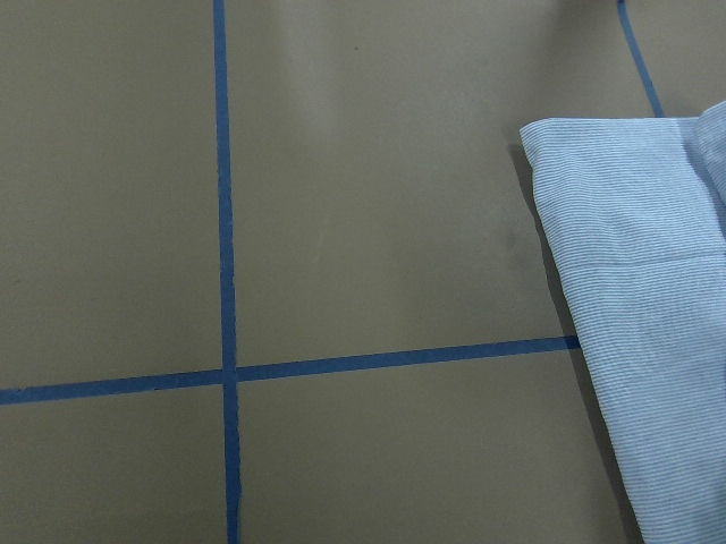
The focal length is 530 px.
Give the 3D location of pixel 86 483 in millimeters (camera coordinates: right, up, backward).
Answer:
(-173, -130, -328)

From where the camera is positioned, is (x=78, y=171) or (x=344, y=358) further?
(x=78, y=171)

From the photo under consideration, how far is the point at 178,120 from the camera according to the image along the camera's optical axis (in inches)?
16.74

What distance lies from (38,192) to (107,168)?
0.051 m

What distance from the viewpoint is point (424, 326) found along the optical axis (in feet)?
1.271

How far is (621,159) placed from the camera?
17.83 inches

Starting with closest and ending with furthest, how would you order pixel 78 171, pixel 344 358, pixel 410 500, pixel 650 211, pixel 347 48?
pixel 410 500, pixel 344 358, pixel 78 171, pixel 650 211, pixel 347 48

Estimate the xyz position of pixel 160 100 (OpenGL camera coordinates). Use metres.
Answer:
(-0.166, 0.143, -0.430)

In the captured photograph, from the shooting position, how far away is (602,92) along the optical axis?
0.485 m

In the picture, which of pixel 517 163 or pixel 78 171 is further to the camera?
pixel 517 163

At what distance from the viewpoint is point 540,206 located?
429 millimetres

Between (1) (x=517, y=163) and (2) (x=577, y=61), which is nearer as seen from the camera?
(1) (x=517, y=163)

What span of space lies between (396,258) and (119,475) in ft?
0.779

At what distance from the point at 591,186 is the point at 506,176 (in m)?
0.072

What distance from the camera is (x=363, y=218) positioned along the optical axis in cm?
41.3

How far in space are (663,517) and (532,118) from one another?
32.6 cm

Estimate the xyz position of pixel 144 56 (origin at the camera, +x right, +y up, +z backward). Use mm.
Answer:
(-184, 185, -444)

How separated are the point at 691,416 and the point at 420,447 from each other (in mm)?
199

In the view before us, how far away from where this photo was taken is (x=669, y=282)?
0.416 m

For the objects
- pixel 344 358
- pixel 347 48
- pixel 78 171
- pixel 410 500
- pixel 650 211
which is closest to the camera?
pixel 410 500

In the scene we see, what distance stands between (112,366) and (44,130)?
0.199m

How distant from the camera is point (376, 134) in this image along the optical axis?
442mm

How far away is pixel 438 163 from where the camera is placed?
0.438 m
